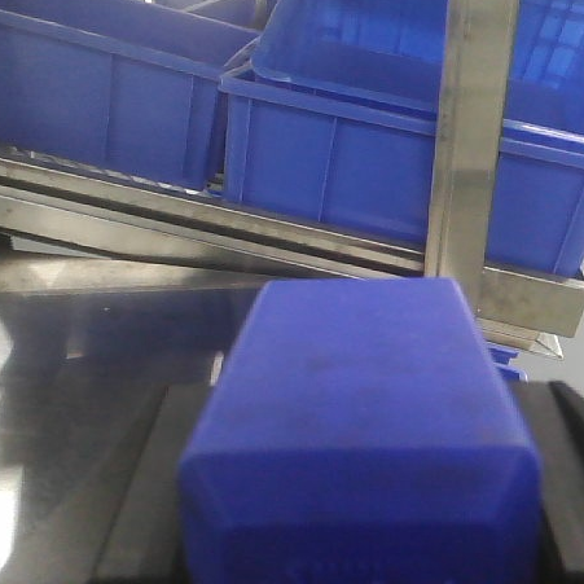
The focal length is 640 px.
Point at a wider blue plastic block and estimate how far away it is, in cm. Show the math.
Pixel: (360, 453)
Endpoints: (194, 431), (527, 431)
Span in the image = 527 - 194 = 333 px
Physical span ≈ 3.9 cm
Depth = focal length * physical span / span in the image = 640 * 3.9 / 333 = 7.5 cm
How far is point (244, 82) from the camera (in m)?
0.716
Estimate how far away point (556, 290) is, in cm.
74.0
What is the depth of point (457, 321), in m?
0.101
